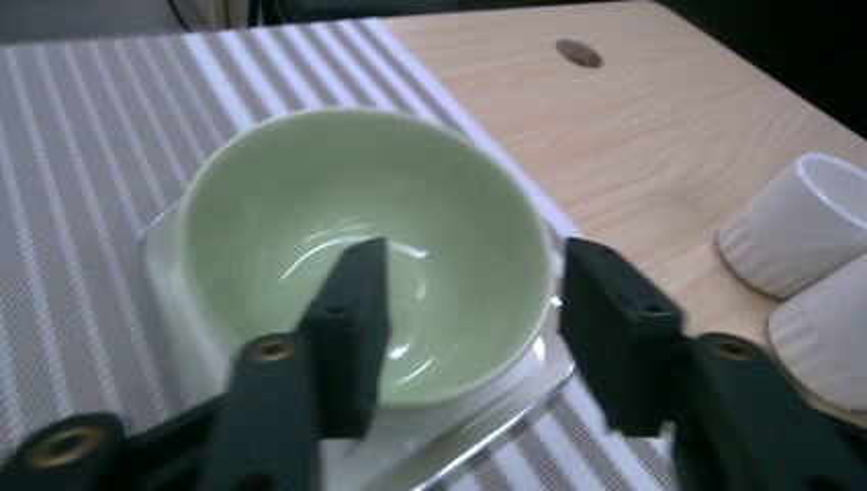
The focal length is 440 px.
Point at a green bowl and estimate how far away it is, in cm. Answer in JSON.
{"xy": [336, 179], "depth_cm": 19.3}
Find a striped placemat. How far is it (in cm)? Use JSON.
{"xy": [121, 107], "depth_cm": 23.9}
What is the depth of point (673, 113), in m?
0.397
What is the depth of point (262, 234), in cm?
17.3
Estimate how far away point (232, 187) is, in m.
0.152
